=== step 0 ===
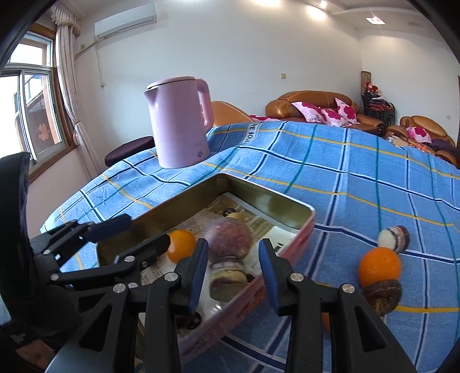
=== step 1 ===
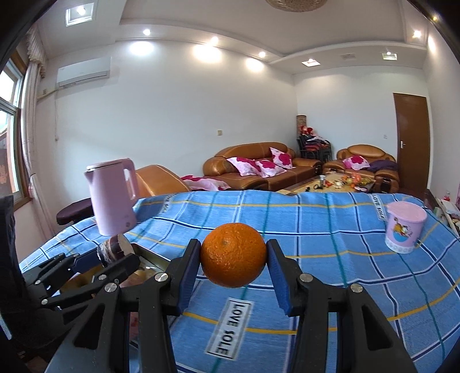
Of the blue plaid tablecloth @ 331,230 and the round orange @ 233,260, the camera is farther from the blue plaid tablecloth.
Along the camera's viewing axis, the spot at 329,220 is 37 cm out.
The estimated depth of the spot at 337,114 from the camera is 326 cm.
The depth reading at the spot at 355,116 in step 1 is 294 cm.
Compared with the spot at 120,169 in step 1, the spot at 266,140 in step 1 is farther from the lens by 303 cm.
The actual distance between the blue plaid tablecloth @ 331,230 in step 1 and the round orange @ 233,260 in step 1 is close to 34 cm.
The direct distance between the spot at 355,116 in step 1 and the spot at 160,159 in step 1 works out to 405 cm.
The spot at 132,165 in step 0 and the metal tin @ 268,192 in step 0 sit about 39 cm from each other.
